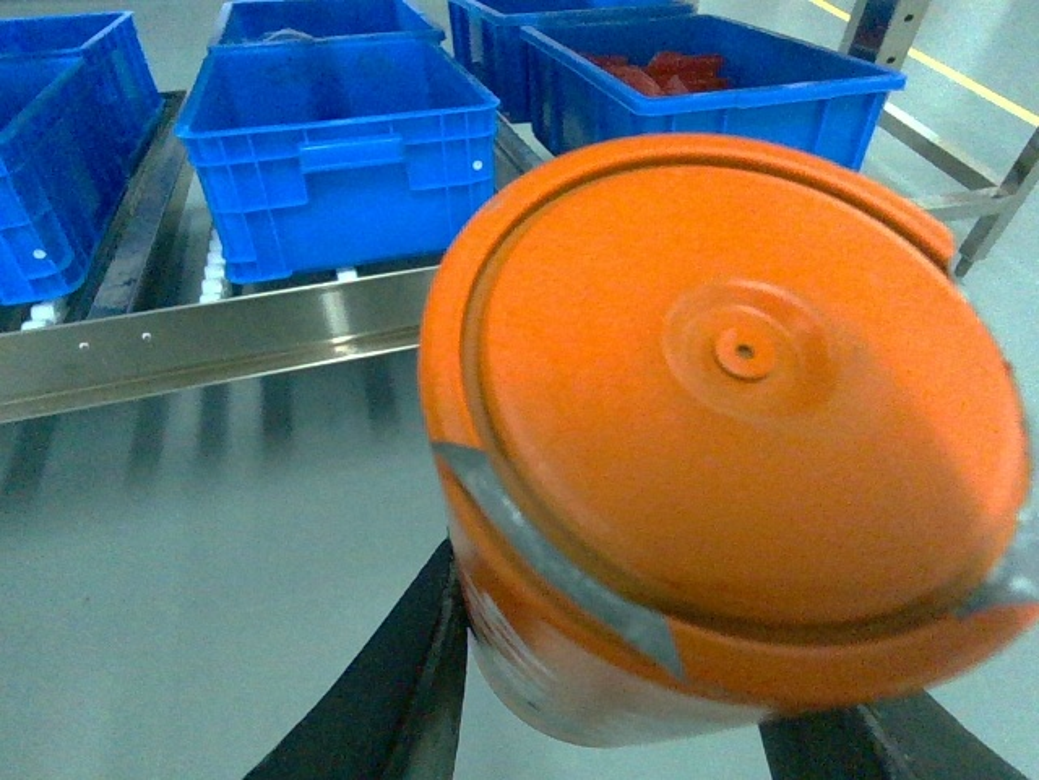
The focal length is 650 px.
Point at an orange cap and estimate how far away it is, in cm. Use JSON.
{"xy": [737, 390], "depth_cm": 6.8}
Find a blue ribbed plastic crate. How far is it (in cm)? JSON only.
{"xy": [802, 96], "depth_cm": 73.1}
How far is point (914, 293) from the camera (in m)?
0.066
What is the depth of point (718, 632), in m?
0.064
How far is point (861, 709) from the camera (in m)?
0.071
